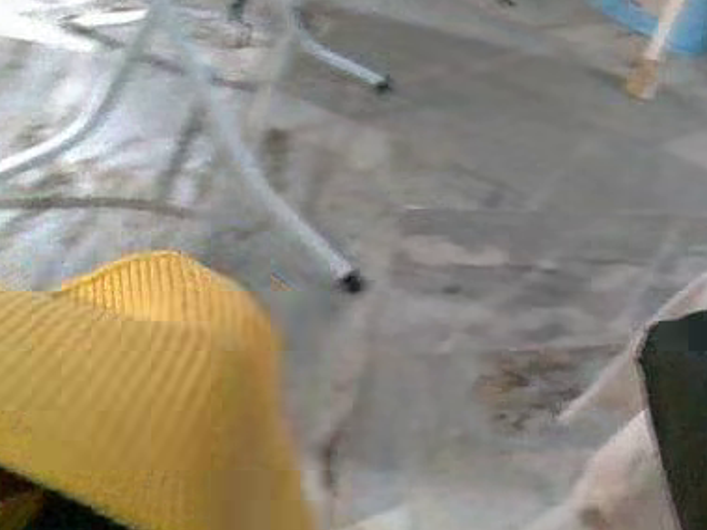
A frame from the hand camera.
(1) Who's closer to the camera, the surface at (x=517, y=383) or the surface at (x=105, y=346)? Tell me briefly.
Solution: The surface at (x=105, y=346), it seems.
(2) How far does the surface at (x=443, y=420) lie from the point of view of this shot? Answer in a sentence.
Solution: The camera is 100.9 cm from the surface at (x=443, y=420).
(3) Depth check: which is nearer the camera, the surface at (x=185, y=161) or the surface at (x=405, y=366)? Answer in a sentence.
Solution: That's the surface at (x=405, y=366).
(4) In three-dimensional space, how far apart are the surface at (x=405, y=366) and the surface at (x=185, y=161)? Tell me briefly.
Solution: Straight line: 51.9 cm.
(5) Tell me which of the surface at (x=125, y=183) and the surface at (x=485, y=474) is more distant from the lens. Tell me briefly.
Solution: The surface at (x=125, y=183), I'd say.
